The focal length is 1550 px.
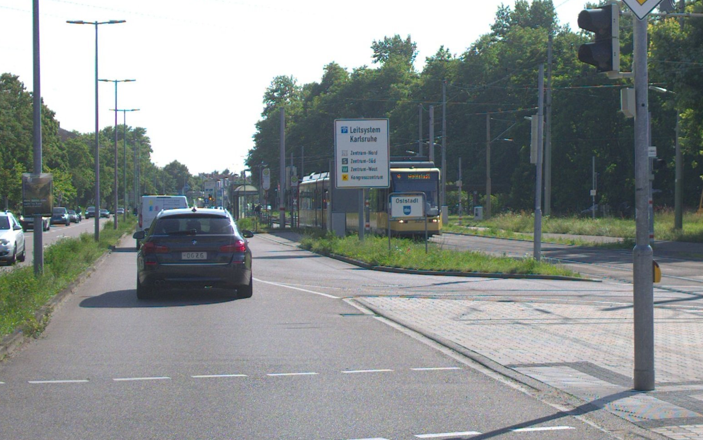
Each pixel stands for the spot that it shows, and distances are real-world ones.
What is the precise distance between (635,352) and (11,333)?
6.33 m

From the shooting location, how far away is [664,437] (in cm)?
996

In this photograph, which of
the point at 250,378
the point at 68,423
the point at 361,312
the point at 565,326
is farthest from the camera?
the point at 361,312

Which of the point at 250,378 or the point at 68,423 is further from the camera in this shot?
the point at 250,378

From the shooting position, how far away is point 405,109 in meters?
53.8

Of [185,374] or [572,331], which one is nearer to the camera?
[185,374]

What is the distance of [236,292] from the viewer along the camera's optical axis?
26381 mm

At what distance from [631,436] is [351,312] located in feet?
38.6

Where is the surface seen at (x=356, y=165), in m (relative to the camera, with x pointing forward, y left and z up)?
(53.90, -0.18, 1.89)

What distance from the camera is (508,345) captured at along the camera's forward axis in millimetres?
16506

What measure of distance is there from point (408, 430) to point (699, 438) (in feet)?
6.22

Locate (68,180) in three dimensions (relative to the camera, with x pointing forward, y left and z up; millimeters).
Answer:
(29952, 5465, 755)

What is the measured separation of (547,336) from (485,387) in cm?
520

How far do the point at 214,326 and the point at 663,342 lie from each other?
18.0 ft

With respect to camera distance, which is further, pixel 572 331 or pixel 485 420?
pixel 572 331

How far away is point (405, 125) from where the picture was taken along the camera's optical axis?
5354 centimetres

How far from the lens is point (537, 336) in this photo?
17790mm

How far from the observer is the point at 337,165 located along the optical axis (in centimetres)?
5397

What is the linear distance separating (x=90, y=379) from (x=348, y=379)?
218 cm

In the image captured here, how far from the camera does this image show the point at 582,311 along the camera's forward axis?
864 inches

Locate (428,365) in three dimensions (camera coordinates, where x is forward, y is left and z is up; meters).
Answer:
(14.68, -0.73, -1.36)

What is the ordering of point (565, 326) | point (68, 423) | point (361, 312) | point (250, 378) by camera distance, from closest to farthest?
point (68, 423), point (250, 378), point (565, 326), point (361, 312)

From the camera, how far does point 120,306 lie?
2285 cm
